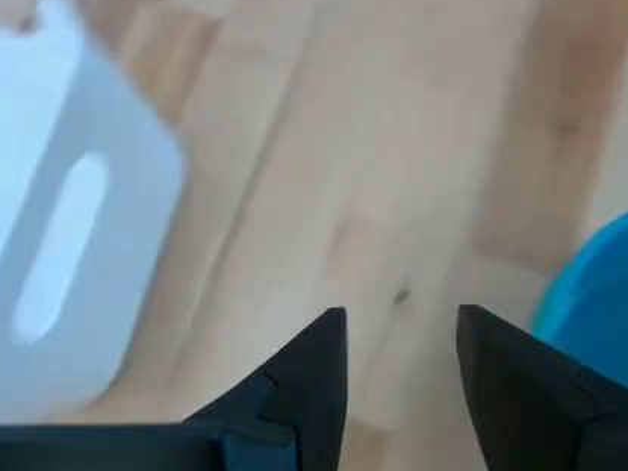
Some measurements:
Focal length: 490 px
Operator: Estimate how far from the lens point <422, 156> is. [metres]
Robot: 0.201 metres
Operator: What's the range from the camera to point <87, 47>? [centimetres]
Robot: 15.1 centimetres
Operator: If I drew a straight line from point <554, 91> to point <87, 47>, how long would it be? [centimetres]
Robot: 17.2 centimetres
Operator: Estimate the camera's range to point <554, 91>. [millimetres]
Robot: 195 millimetres
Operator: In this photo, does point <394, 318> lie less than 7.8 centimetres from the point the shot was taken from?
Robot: no
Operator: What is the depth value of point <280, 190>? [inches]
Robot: 8.3 inches
